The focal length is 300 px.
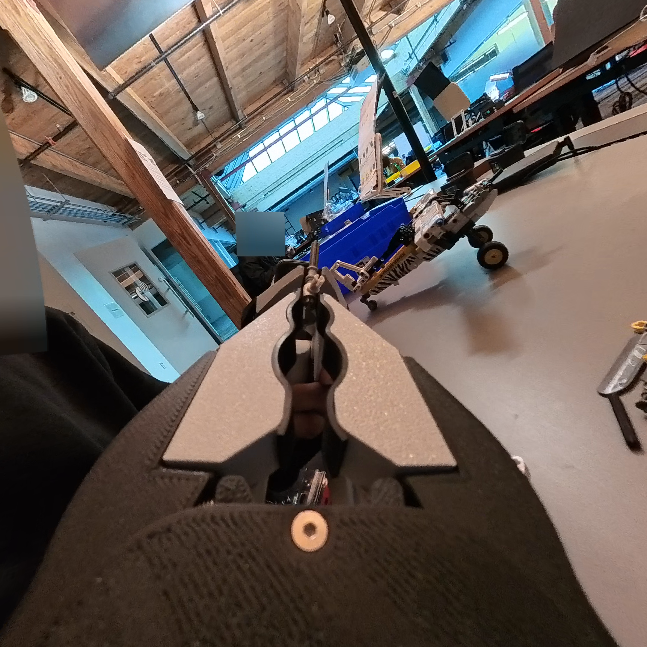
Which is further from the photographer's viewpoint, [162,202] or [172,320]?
[172,320]

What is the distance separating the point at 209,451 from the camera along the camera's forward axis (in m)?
0.065

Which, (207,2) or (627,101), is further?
(207,2)

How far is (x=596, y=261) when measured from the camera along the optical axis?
0.263m

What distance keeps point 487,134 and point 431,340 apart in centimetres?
279.1

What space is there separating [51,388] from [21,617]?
284 mm

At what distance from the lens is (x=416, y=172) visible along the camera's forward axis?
162.64 inches

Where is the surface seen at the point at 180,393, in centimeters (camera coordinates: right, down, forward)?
(-3.8, 1.9, 7.9)

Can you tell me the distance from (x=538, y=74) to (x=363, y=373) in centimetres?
373.7

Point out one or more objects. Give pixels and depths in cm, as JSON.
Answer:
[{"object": "grey rod", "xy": [314, 252], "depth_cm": 16.7}, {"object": "blue bin", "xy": [361, 234], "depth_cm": 61.4}, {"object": "zebra-striped toy model", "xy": [419, 261], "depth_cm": 40.8}, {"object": "small white connector", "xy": [313, 282], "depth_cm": 14.7}]

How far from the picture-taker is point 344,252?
0.617 meters

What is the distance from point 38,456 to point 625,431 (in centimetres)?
34.3

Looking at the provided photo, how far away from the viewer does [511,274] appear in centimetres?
32.5

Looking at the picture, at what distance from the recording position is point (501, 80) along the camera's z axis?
16.313ft

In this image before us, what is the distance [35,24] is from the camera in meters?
1.553

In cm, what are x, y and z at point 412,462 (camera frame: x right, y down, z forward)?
(1.9, 2.9, 6.5)

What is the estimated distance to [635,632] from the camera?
98 mm

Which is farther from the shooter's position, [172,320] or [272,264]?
[172,320]
